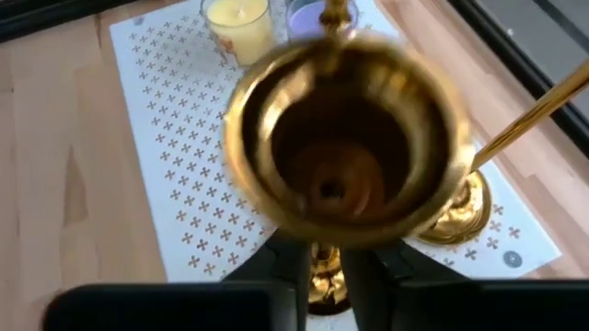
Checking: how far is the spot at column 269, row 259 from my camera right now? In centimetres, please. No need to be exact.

Looks like 7 centimetres.

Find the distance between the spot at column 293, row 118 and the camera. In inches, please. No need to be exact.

The depth is 3 inches.

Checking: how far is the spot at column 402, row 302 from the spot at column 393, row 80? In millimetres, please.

Roughly 52 millimetres in a straight line.

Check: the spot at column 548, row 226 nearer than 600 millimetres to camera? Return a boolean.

true

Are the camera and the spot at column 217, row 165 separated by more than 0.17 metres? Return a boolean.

true

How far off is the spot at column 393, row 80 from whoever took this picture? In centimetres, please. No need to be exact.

Around 8 centimetres.

